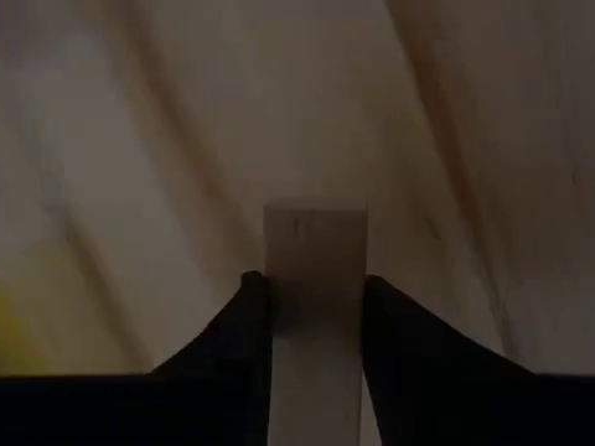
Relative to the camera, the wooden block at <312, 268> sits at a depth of 9.7 centimetres.
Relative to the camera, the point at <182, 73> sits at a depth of 13.2 centimetres.
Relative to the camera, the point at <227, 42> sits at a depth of 12.6 centimetres.
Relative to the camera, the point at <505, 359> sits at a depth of 6.4 centimetres.
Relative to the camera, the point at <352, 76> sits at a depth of 12.1 centimetres.
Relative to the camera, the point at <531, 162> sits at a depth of 11.7 centimetres.
